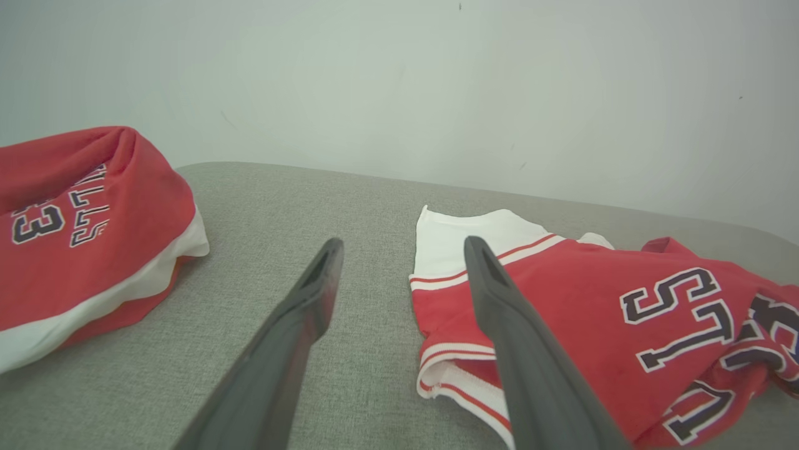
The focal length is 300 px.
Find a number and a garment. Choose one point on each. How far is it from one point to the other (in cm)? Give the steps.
Number: at (683, 425), depth ≈ 16.2 cm
Garment: at (101, 220), depth ≈ 17.9 cm
Gap in the image plane ≈ 36.4 cm
Depth gap = 17.9 − 16.2 = 1.7 cm
Total distance = √(gap in the image plane² + depth gap²) = √(36.4² + 1.7²) = 36.4 cm
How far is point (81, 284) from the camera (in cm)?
16.3
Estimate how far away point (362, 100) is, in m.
0.553
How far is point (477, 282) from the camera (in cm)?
9.0
